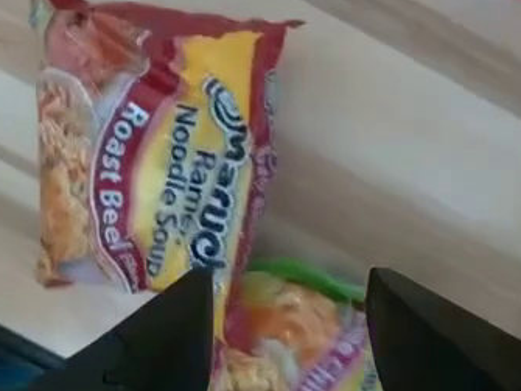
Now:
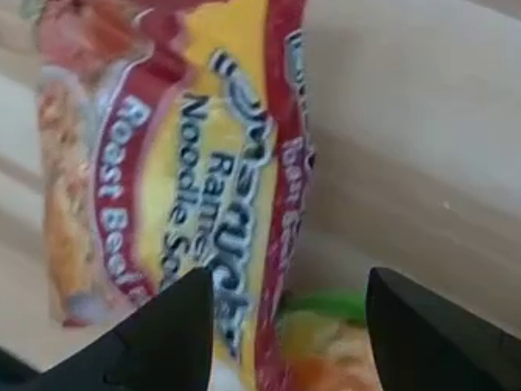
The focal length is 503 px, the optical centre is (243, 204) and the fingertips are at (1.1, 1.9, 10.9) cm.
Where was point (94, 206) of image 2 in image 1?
[93, 187]
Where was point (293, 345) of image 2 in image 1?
[247, 297]
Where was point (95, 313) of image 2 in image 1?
[84, 275]
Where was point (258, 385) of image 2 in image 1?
[225, 329]
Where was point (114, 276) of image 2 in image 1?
[107, 244]
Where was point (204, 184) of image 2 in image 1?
[190, 175]
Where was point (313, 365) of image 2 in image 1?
[262, 312]
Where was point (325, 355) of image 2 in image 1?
[272, 305]
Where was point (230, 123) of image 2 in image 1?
[214, 130]
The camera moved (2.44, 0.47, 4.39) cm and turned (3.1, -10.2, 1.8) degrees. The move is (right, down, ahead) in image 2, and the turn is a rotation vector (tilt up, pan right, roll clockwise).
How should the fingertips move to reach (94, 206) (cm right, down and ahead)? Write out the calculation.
Same point in image 1: (93, 187)
Lens distortion: small
Without the rotation = (93, 187) rotated by (-3.1, 10.2, -1.8) degrees = (187, 218)
Disparity in x = 187 − 94 = 93 px
Pixels from centre = 187 − 243 = -56 px
Depth = (focal length × move right − pixels from centre × move ahead) ÷ disparity = (503 × 2.44 − (-56) × 4.39) ÷ 93 = (1227.32 − (-245.84)) ÷ 93 = 1473.16 ÷ 93 = 15.8 cm
Right of the camera = (x − centre x) × depth ÷ focal length = (94 − 243) × 15.8 ÷ 503 = -4.7 cm
Down from the camera = (y − centre y) × depth ÷ focal length = (206 − 204) × 15.8 ÷ 503 = 0.1 cm
From the fingertips = (right, down, depth) − fingertips = (-4.7, 0.1, 15.8) − (1.1, 1.9, 10.9) = (-5.8, -1.8, 4.9) cm
Between the fingers? no
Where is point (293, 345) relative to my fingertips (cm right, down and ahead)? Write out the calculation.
Same point in image 1: (247, 297)
Lens distortion: small
Without the rotation = (247, 297) rotated by (-3.1, 10.2, -1.8) degrees = (342, 326)
Disparity in x = 342 − 293 = 49 px
Pixels from centre = 342 − 243 = 99 px
Depth = (focal length × move right − pixels from centre × move ahead) ÷ disparity = (503 × 2.44 − 99 × 4.39) ÷ 49 = (1227.32 − 434.61) ÷ 49 = 792.71 ÷ 49 = 16.2 cm
Right of the camera = (x − centre x) × depth ÷ focal length = (293 − 243) × 16.2 ÷ 503 = 1.6 cm
Down from the camera = (y − centre y) × depth ÷ focal length = (345 − 204) × 16.2 ÷ 503 = 4.5 cm
From the fingertips = (right, down, depth) − fingertips = (1.6, 4.5, 16.2) − (1.1, 1.9, 10.9) = (0.5, 2.6, 5.3) cm
Between the fingers? no
